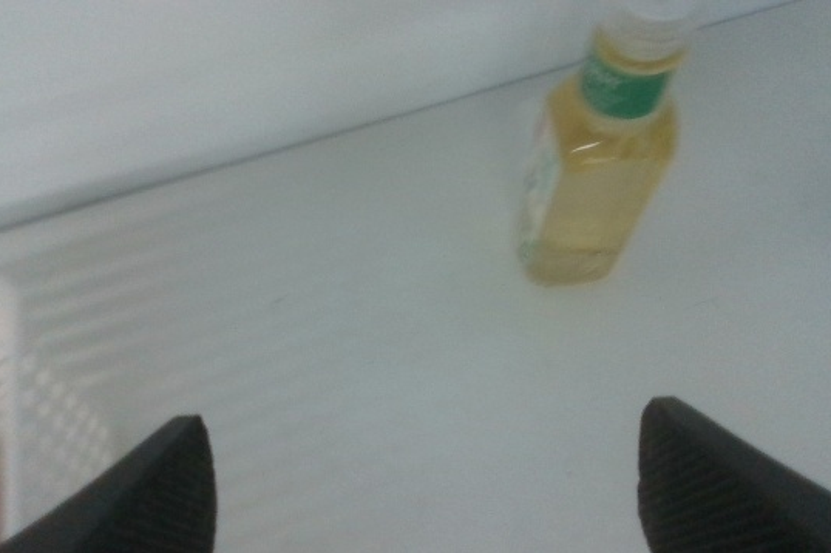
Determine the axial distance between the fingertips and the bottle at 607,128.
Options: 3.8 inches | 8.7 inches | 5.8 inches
8.7 inches

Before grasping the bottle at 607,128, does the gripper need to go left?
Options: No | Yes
No

